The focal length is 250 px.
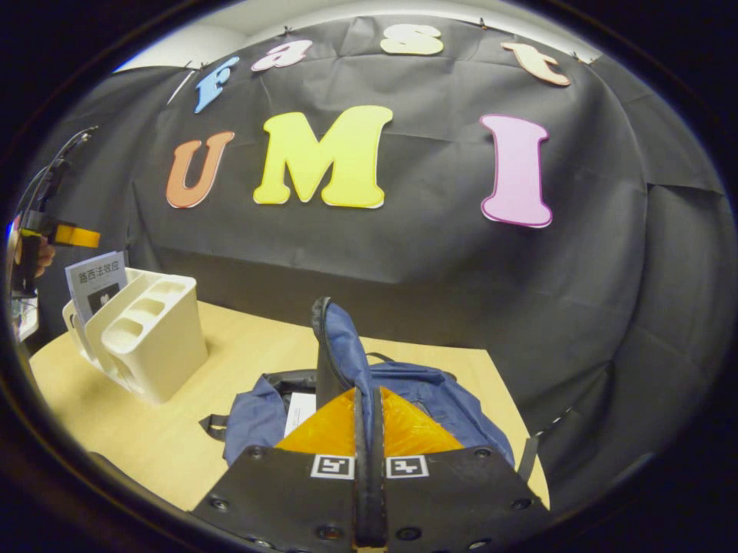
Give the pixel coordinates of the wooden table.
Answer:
[130, 438]

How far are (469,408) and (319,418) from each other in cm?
32.7

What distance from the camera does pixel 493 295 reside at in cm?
52.7

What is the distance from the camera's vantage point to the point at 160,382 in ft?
0.866

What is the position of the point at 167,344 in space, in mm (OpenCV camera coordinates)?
(-328, 115, 296)

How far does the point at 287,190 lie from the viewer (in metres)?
0.572

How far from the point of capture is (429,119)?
463 mm

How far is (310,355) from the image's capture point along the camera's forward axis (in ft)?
1.720

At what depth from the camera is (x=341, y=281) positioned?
59.2 centimetres

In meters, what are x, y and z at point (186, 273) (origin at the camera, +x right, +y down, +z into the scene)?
(-0.617, -0.029, 0.693)

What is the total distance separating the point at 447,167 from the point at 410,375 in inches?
18.85

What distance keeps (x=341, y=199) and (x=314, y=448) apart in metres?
0.553

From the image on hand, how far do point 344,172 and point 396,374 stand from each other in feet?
1.619

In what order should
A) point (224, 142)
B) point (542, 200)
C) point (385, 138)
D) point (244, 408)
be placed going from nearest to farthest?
1. point (244, 408)
2. point (542, 200)
3. point (385, 138)
4. point (224, 142)

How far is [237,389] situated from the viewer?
36.7 cm

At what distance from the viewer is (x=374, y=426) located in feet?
0.300

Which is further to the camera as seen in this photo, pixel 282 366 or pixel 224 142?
pixel 224 142

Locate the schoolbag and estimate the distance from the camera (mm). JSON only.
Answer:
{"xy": [415, 392], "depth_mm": 375}

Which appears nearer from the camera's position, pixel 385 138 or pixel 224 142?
pixel 385 138
